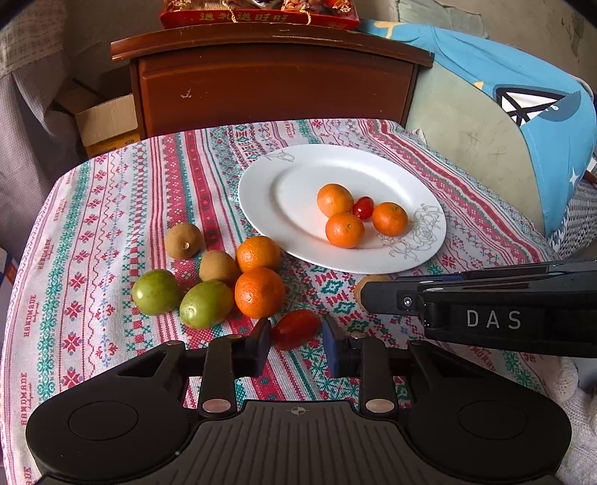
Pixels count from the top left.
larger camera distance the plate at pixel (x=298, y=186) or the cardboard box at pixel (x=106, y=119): The cardboard box
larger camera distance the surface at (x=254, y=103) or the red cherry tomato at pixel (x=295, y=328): The surface at (x=254, y=103)
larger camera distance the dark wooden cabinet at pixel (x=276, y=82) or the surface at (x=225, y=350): The dark wooden cabinet at pixel (x=276, y=82)
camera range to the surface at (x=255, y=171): 28 centimeters
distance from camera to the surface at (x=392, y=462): 4 centimeters
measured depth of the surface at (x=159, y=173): 29 centimeters
